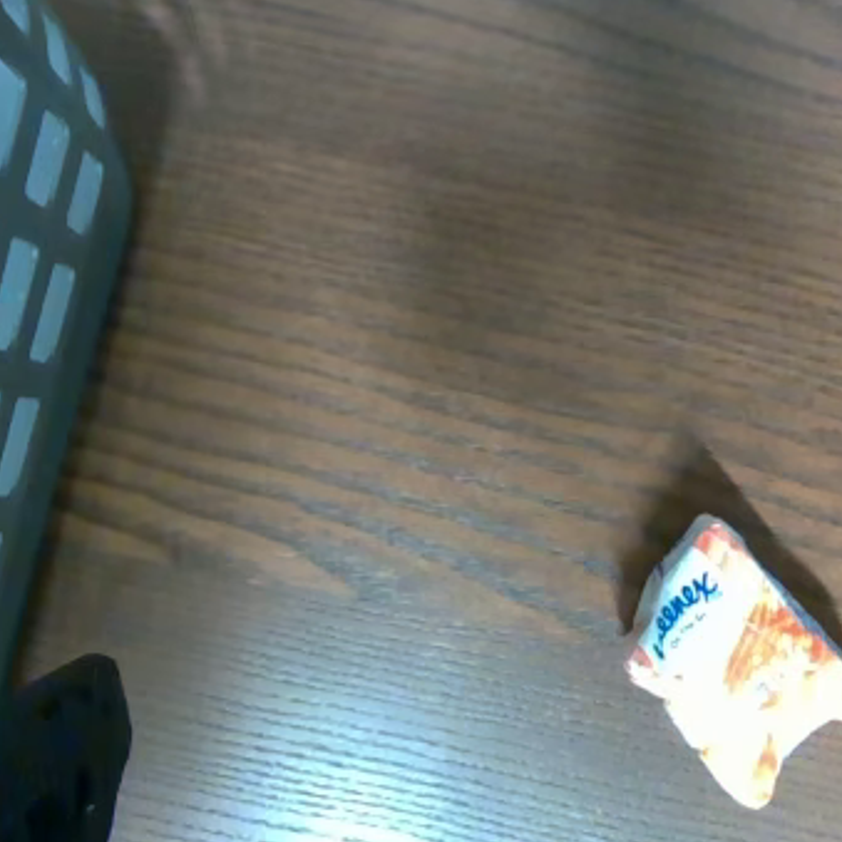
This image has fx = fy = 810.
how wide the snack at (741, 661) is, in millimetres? 61 millimetres
